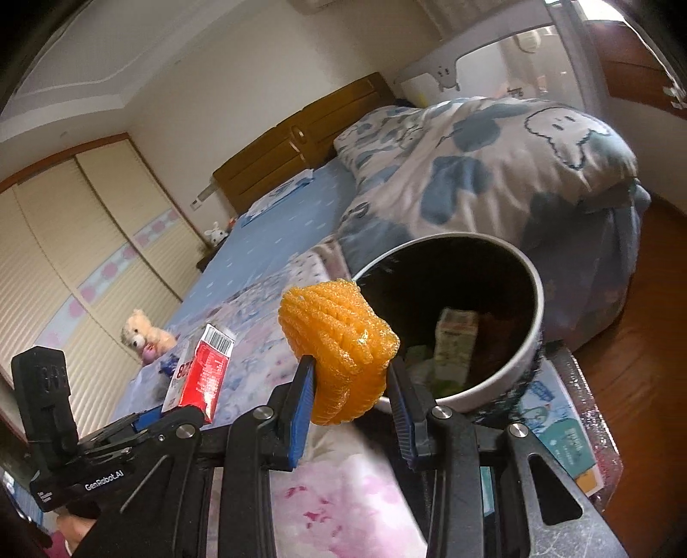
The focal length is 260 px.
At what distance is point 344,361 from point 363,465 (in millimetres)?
110

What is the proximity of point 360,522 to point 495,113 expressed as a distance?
0.630 metres

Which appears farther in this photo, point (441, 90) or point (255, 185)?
point (255, 185)

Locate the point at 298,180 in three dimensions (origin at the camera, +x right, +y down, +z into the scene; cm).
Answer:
(-40.5, -90.4, 192.4)

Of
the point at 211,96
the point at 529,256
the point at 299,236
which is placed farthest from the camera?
the point at 211,96

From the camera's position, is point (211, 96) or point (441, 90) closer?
point (441, 90)

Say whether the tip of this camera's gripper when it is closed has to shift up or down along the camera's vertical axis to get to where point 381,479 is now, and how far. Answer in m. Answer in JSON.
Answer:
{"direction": "down", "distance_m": 0.096}

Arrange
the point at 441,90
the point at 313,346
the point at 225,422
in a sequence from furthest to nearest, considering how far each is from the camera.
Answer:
the point at 441,90
the point at 225,422
the point at 313,346

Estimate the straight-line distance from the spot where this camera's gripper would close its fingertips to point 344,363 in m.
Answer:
0.023

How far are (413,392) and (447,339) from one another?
0.615ft

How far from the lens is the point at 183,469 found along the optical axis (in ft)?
0.157

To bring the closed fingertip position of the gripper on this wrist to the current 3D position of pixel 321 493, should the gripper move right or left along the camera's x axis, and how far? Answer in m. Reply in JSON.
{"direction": "left", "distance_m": 0.022}

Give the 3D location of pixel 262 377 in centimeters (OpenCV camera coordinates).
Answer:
(-10.4, 9.9, 29.5)

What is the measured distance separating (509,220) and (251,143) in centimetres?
235.1

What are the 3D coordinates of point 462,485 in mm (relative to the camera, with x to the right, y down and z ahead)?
(26, 44, 45)

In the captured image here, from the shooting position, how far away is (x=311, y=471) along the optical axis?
173 millimetres

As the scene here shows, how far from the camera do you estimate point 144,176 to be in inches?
74.06

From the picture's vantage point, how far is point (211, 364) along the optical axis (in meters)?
0.190

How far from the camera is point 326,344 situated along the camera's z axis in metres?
0.115

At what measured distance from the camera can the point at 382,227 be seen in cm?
38.8

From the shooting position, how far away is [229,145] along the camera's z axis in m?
1.984

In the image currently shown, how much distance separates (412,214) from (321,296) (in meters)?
0.255

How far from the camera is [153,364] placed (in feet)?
1.981

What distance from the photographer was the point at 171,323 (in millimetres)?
1028

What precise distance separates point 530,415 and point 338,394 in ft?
1.108

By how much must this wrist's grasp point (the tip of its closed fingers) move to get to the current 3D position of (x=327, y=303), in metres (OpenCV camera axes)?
(-0.013, -0.032, 0.007)
